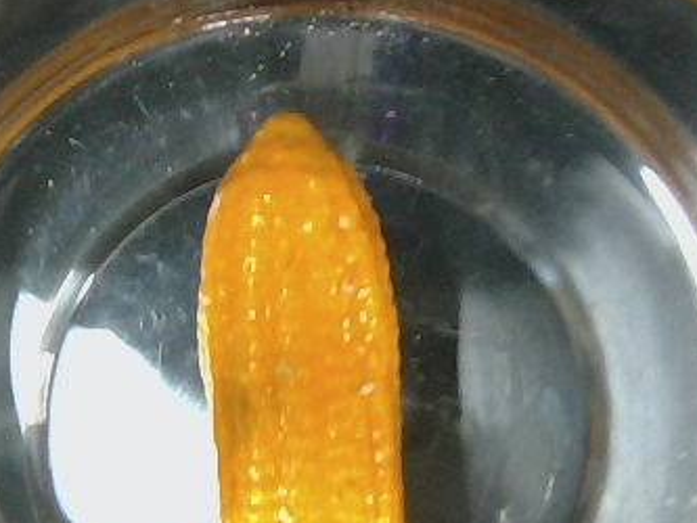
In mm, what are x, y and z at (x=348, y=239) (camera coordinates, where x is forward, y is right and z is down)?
(181, 0, -4)

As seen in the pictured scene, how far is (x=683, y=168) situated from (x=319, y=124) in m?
0.08

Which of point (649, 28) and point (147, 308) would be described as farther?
point (147, 308)

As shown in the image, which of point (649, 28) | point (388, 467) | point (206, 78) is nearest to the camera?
point (649, 28)

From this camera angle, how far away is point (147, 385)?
227 mm

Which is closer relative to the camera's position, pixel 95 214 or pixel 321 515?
pixel 321 515

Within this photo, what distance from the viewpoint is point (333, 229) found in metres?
0.18

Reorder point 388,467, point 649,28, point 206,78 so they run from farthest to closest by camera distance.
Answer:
point 206,78
point 388,467
point 649,28

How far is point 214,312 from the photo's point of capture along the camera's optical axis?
7.34 inches

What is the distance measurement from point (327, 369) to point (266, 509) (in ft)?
0.10

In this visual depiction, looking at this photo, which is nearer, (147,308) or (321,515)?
(321,515)

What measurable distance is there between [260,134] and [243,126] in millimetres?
28

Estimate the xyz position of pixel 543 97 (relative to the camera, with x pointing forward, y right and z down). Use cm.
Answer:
(20.6, 4.1, -3.5)

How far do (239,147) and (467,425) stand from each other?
8.4cm

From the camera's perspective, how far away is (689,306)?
213 mm

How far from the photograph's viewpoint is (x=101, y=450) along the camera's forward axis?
22.8cm

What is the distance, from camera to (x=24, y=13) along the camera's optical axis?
167 mm

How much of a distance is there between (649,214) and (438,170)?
0.153 feet

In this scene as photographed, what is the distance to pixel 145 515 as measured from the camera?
0.23 m

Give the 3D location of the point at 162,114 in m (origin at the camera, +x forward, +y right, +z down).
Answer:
(0.216, -0.042, -0.033)

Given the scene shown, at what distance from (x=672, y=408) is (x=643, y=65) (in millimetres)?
83

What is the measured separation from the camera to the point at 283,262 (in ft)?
0.59

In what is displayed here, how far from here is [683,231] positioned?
0.21 meters
